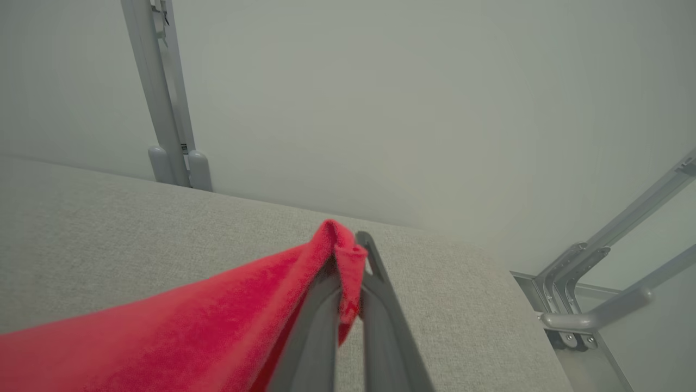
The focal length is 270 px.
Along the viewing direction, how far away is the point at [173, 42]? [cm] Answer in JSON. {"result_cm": 43.0}
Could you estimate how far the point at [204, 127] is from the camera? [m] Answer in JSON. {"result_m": 0.532}
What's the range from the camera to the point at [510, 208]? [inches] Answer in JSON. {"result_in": 23.8}
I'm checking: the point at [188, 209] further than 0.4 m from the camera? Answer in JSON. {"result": false}
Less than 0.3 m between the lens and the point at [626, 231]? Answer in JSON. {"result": false}
